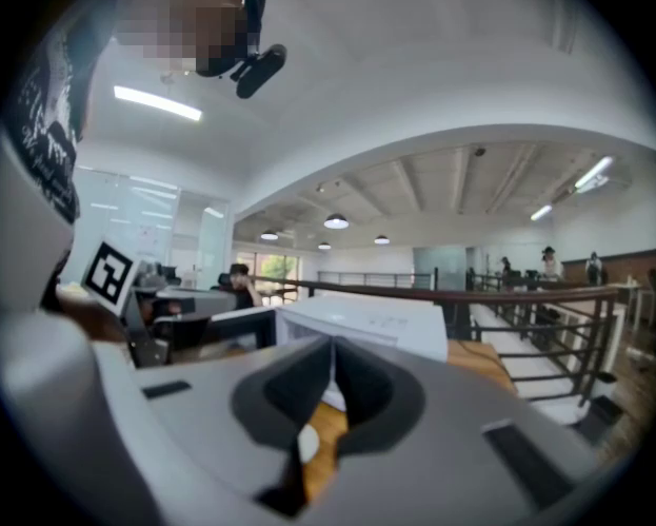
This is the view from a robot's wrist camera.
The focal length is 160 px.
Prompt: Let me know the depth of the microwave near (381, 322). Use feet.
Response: 1.1 feet

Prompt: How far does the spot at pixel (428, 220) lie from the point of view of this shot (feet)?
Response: 15.0 feet

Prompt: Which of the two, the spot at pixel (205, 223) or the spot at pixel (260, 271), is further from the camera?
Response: The spot at pixel (260, 271)

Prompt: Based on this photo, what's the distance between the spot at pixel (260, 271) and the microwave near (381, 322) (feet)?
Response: 17.8 feet

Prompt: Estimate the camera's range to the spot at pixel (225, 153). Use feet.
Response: 8.3 feet

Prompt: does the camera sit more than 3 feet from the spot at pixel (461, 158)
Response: Yes

